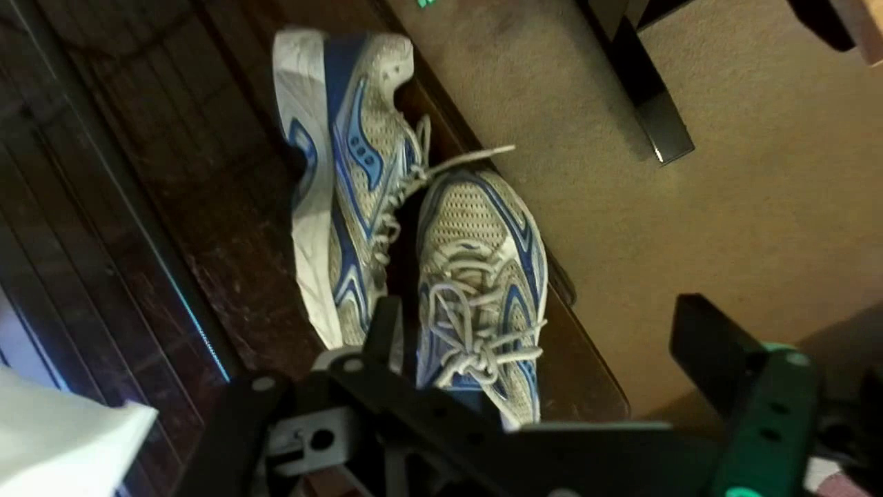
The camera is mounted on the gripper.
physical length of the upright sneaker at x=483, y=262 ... 0.172 m
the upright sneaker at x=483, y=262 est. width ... 0.103 m
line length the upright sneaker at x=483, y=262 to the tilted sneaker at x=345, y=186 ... 0.121 m
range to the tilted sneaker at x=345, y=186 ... 0.390 m
